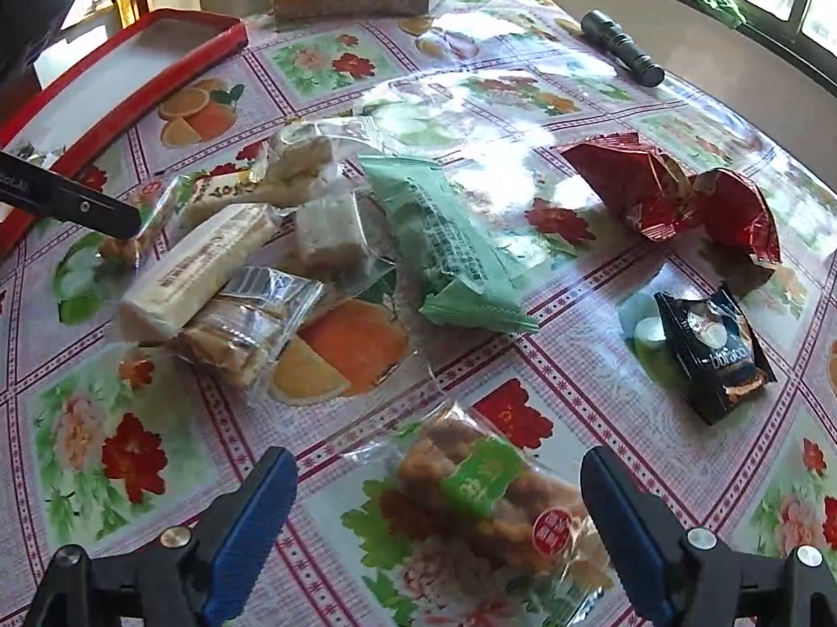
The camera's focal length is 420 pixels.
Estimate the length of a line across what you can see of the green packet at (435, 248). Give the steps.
True span ≈ 4.2 cm
Opposite edges: (401, 263), (483, 229)
Span in pixels = √((483 − 401)² + (263 − 229)²) = 89 px
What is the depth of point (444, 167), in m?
0.248
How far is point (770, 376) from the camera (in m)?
0.168
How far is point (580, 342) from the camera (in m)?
0.184
